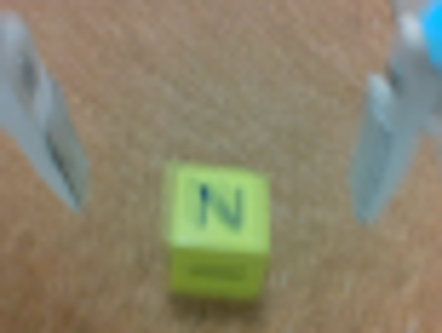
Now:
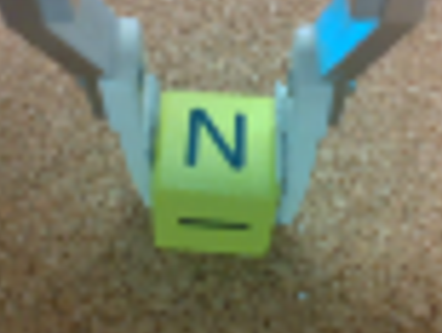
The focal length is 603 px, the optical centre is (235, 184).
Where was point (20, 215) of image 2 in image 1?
[60, 268]
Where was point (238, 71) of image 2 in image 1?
[233, 149]
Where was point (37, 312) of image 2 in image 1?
out of view
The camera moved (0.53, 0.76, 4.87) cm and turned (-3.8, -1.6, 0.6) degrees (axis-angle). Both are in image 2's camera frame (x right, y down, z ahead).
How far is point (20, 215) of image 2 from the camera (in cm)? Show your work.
Same point in image 1: (60, 268)
Lens distortion: small
With the camera's turn undone = (60, 268) rotated by (3.8, 1.6, -0.6) degrees = (80, 229)
Disparity in x = 80 - 20 = 60 px
Pixels from centre = 80 - 235 = -155 px
Depth = (focal length * move right - pixels from centre * move ahead) / disparity = (603 * 0.53 - (-155) * 4.87) / 60 = (319.59 - (-754.85)) / 60 = 1074.44 / 60 = 17.9 cm
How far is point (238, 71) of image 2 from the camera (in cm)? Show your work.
Same point in image 1: (233, 149)
Lens distortion: small
With the camera's turn undone = (233, 149) rotated by (3.8, 1.6, -0.6) degrees = (249, 109)
Disparity in y = 109 - 71 = 38 px
Pixels from centre = 109 - 184 = -75 px
Depth = (focal length * move down - pixels from centre * move ahead) / disparity = (603 * 0.76 - (-75) * 4.87) / 38 = (458.28 - (-365.25)) / 38 = 823.53 / 38 = 21.7 cm
